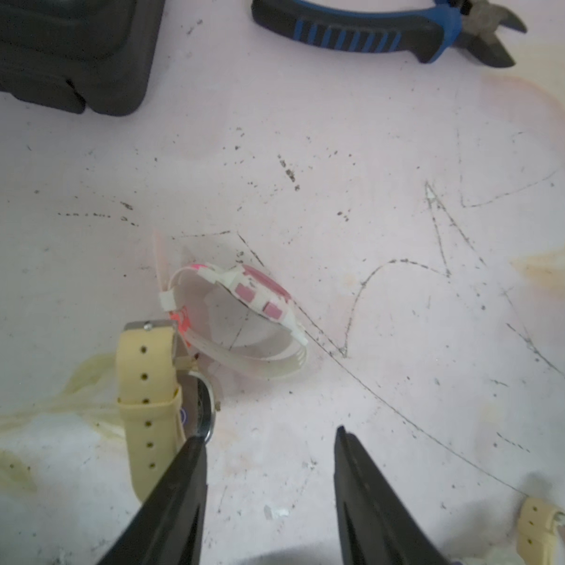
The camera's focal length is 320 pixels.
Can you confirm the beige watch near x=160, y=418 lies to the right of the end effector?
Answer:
no
